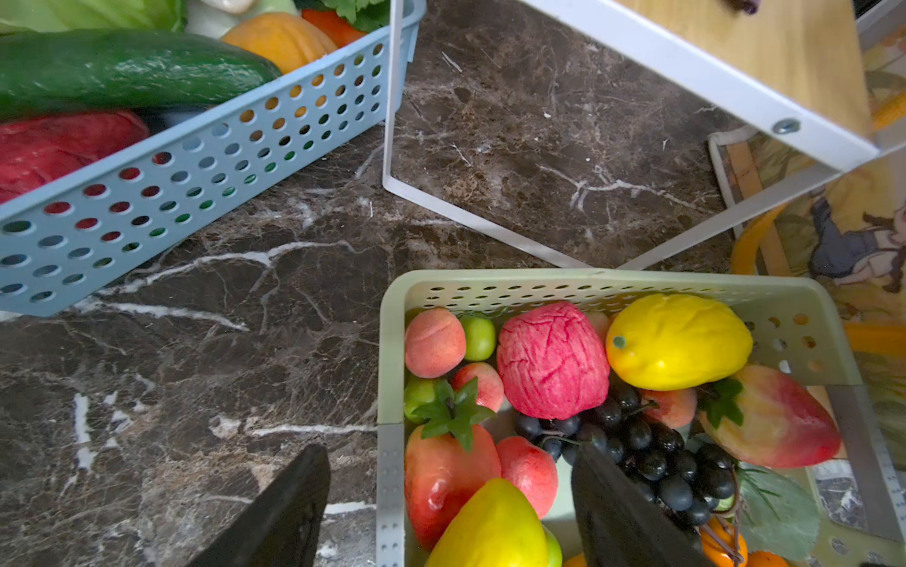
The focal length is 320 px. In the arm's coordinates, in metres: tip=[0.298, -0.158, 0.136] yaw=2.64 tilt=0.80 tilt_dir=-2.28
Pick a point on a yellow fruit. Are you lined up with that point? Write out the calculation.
Yellow fruit: at (677, 339)
Spot straight below the gripper: (411, 434)
Error right in the image ≈ 0.130 m
Error up in the image ≈ 0.044 m
Image right, in the arm's axes = (cos(yaw), sin(yaw)) = (cos(2.64), sin(2.64)) = (-0.877, 0.481)
Image up, in the arm's axes = (-sin(yaw), cos(yaw)) = (-0.481, -0.877)
Move = error right · image right + error up · image up = 0.130 · (-0.877, 0.481) + 0.044 · (-0.481, -0.877) = (-0.135, 0.024) m
New position = tip + move = (0.298, -0.158) + (-0.135, 0.024) = (0.163, -0.134) m
Length of the move = √((-0.135)² + 0.024²) = 0.137 m
Lined up (within 0.02 m)? 0.137 ≥ 0.02, so no
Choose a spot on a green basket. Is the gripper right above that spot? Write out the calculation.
Green basket: at (788, 312)
Spot straight below the gripper: (411, 434)
Error right in the image ≈ 0.261 m
Error up in the image ≈ 0.070 m
Image right, in the arm's axes = (cos(yaw), sin(yaw)) = (cos(2.64), sin(2.64)) = (-0.877, 0.481)
Image up, in the arm's axes = (-sin(yaw), cos(yaw)) = (-0.481, -0.877)
Move = error right · image right + error up · image up = 0.261 · (-0.877, 0.481) + 0.070 · (-0.481, -0.877) = (-0.263, 0.064) m
New position = tip + move = (0.298, -0.158) + (-0.263, 0.064) = (0.035, -0.094) m
Length of the move = √((-0.263)² + 0.064²) = 0.271 m
Lined up (within 0.02 m)? 0.271 ≥ 0.02, so no
